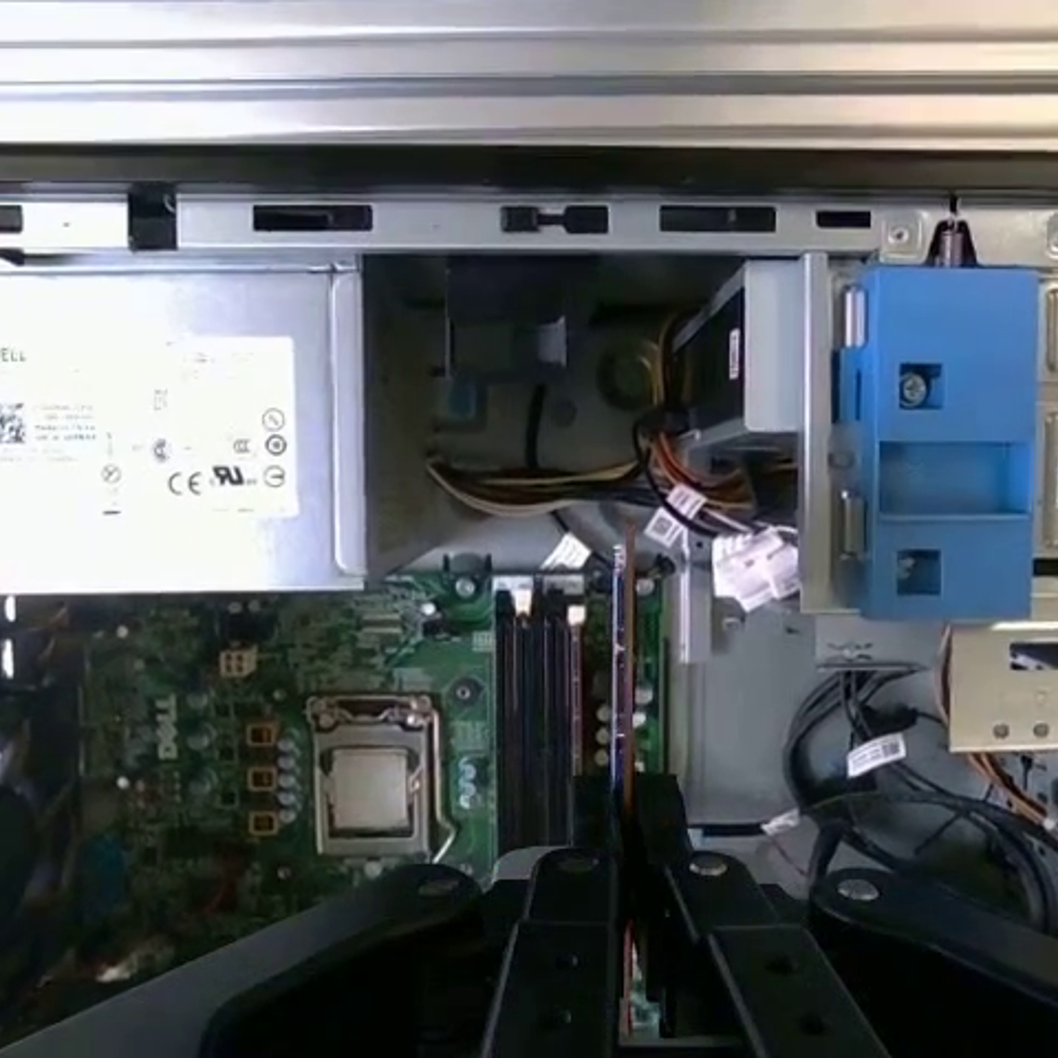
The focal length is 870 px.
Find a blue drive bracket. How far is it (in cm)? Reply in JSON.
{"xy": [937, 386], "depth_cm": 20.3}
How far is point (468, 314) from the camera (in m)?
0.21
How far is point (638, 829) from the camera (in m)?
0.14
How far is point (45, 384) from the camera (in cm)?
20.6
